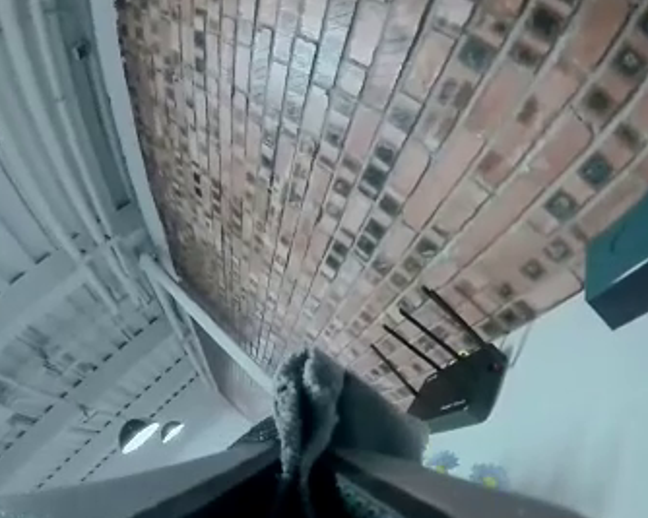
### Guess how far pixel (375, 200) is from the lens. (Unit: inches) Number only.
26.1

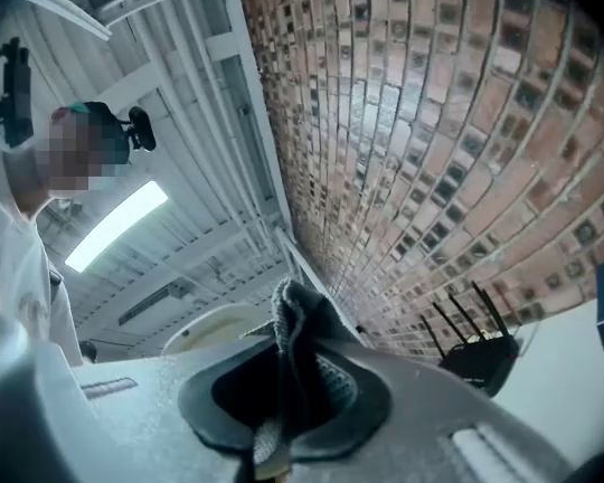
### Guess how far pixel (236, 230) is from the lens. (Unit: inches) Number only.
82.4

